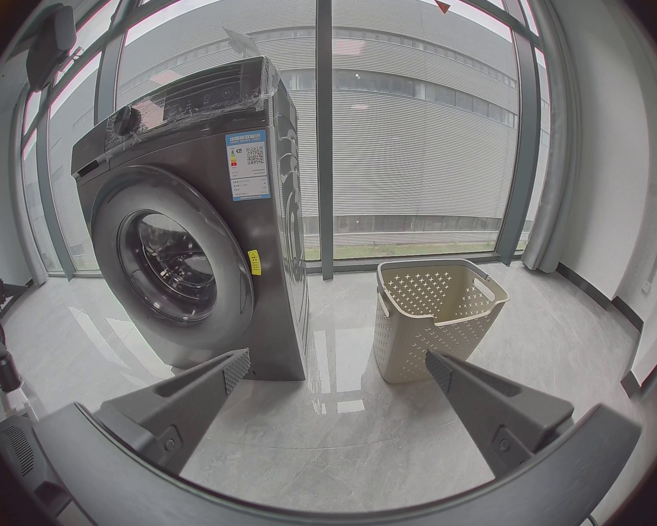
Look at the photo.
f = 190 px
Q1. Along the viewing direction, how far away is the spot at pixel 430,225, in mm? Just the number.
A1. 1178

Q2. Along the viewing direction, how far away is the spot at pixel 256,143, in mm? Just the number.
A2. 253

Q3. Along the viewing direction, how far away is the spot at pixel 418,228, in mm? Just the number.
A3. 1184

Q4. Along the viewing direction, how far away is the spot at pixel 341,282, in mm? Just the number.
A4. 1123

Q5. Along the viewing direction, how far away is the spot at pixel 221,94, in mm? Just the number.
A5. 203

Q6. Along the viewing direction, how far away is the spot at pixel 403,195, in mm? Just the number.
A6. 1061

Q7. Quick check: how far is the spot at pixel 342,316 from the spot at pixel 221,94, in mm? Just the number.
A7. 874

